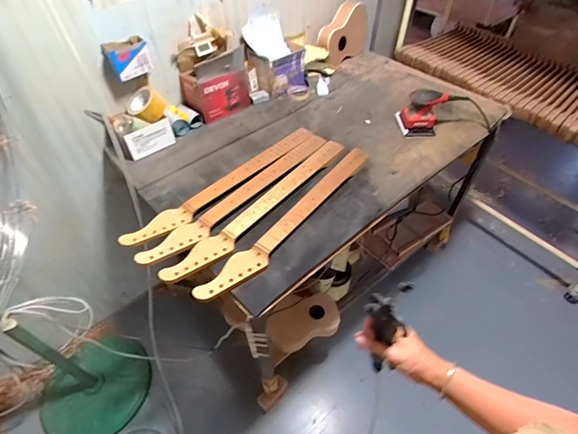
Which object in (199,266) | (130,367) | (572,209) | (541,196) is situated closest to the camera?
(199,266)

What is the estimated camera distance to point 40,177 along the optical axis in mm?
1041

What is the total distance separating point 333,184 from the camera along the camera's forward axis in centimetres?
95.5

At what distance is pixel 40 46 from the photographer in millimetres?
841

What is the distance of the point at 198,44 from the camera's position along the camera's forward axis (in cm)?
108.2

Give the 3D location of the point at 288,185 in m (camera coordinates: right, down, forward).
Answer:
(-0.002, -0.088, 0.954)

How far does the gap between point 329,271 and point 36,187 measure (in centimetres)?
109.1

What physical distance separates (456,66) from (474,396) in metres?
1.46

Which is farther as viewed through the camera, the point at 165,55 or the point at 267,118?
the point at 267,118

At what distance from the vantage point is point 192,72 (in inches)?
41.87

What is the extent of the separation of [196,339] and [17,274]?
638 millimetres

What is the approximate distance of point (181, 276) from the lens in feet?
2.52

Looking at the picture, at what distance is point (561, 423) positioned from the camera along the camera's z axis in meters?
0.43

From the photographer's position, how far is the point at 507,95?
1635 millimetres

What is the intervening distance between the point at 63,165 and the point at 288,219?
76.0cm

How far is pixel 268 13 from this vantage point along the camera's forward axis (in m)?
1.20

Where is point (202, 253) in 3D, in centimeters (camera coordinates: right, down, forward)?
(-20.6, 8.7, 81.5)

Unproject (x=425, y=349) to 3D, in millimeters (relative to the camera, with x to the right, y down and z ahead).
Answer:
(215, 208, 536)

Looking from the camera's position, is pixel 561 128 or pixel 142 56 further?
pixel 561 128

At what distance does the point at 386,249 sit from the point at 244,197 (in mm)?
883

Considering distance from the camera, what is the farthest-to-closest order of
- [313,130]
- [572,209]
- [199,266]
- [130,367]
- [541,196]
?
1. [541,196]
2. [572,209]
3. [130,367]
4. [313,130]
5. [199,266]

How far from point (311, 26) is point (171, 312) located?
4.031 feet

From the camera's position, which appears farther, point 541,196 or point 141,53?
point 541,196
